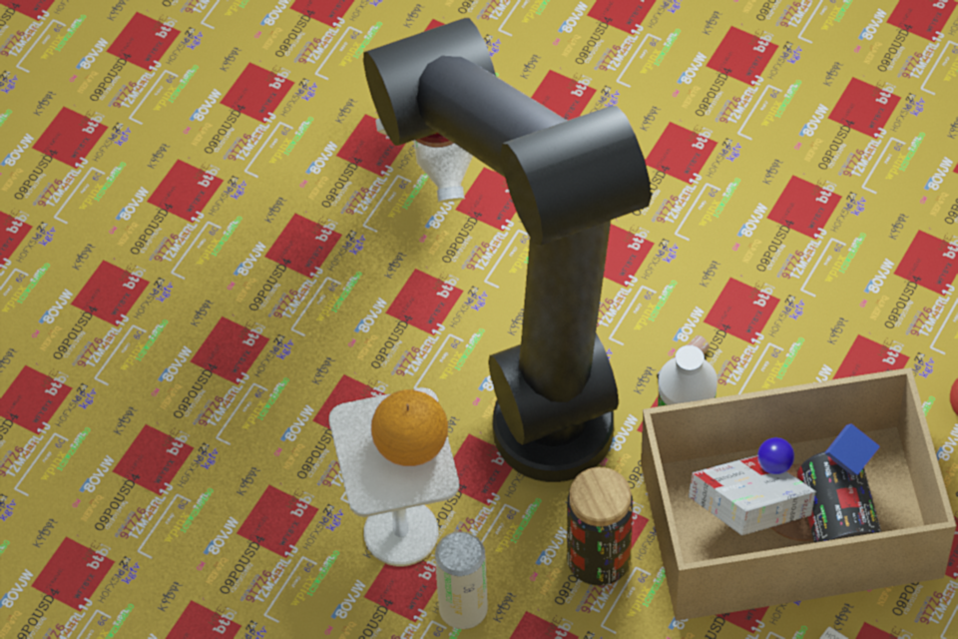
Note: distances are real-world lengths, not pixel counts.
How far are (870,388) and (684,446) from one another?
0.217 metres

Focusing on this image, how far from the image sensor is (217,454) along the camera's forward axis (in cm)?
344.8

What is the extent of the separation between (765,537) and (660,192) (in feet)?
1.568

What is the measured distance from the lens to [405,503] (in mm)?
3195

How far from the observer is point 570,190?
2879 millimetres

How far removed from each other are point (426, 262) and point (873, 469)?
580 mm

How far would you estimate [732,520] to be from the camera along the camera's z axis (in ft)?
10.760

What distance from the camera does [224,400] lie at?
3486 mm

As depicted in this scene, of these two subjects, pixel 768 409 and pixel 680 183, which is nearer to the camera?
pixel 768 409

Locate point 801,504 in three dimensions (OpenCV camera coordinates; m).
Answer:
(0.351, 0.201, 3.310)

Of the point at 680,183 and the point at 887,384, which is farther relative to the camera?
the point at 680,183

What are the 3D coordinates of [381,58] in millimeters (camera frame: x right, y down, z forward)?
(-100, -268, 3128)

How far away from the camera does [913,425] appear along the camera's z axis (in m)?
3.352

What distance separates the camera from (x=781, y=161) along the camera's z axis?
143.52 inches

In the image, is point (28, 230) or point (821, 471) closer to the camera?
point (821, 471)

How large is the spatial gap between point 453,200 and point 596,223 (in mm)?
578

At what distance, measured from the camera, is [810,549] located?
3.233 metres
